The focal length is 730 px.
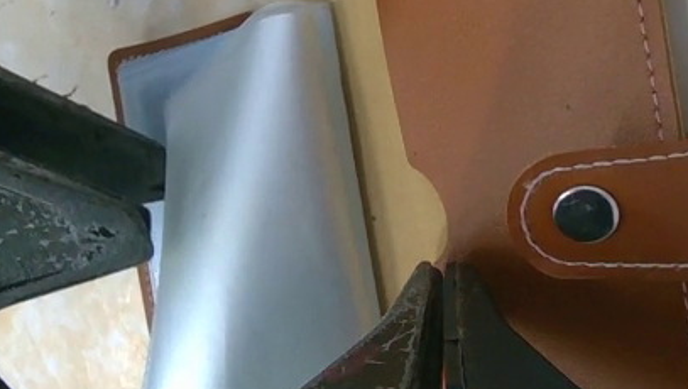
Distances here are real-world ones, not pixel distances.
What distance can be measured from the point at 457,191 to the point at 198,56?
78mm

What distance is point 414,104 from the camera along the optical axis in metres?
0.15

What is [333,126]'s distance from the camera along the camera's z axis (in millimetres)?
161

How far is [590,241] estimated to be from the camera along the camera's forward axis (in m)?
0.12

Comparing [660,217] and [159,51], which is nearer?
[660,217]

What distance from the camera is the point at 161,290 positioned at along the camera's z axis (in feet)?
0.59

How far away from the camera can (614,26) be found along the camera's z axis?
0.392 ft

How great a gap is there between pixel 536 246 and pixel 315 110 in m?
0.06

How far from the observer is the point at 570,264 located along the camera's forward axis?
128mm

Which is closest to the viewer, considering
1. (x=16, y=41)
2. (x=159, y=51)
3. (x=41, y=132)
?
(x=41, y=132)

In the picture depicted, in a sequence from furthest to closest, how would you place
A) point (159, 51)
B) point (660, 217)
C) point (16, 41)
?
1. point (16, 41)
2. point (159, 51)
3. point (660, 217)

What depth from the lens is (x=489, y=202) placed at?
0.14 m

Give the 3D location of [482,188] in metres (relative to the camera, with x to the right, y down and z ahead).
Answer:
(0.028, -0.001, 0.143)

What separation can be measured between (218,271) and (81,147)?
0.05 meters

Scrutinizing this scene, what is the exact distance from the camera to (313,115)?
15.8 cm

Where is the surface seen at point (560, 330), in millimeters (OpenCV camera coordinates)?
(42, 26, 137)

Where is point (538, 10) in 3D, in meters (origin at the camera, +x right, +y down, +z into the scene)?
(0.035, -0.033, 0.129)

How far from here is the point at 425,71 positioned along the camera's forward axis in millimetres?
147

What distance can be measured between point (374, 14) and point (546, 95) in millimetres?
44

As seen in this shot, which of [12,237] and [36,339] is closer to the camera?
[12,237]

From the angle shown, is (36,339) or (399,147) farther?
(36,339)

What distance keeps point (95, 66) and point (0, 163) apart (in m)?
0.10
